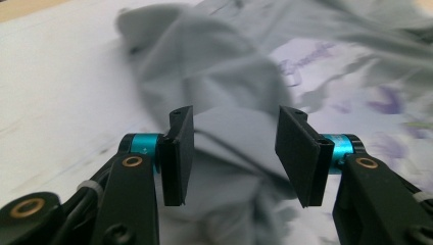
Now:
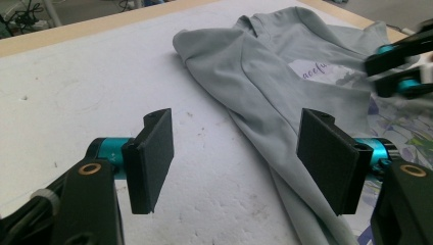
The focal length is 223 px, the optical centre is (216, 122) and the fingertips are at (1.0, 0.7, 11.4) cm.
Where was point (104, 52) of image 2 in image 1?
[36, 41]
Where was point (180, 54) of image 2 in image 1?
[127, 40]
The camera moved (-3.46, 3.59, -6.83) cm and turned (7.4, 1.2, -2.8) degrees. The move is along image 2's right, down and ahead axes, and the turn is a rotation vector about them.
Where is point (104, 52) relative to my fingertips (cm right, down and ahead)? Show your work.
Same point in image 1: (36, 41)
Lens distortion: small
Without the rotation = (36, 41) rotated by (-7.4, -1.2, 2.8) degrees = (39, 63)
Disparity in x = 39 − 104 = -65 px
Pixels from centre = 39 − 216 = -177 px
Depth = (focal length × move right − pixels from centre × move ahead) / disparity = (223 × (-3.46) − (-177) × (-6.83)) / (-65) = (-771.58 − 1208.91) / (-65) = -1980.49 / (-65) = 30.5 cm
Right of the camera ≈ -15.5 cm
Down from the camera ≈ -9.7 cm
From the fingertips = (right, down, depth) − fingertips = (-15.5, -9.7, 30.5) − (1.0, 0.7, 11.4) = (-16.5, -10.4, 19.1) cm
Between the fingers? no
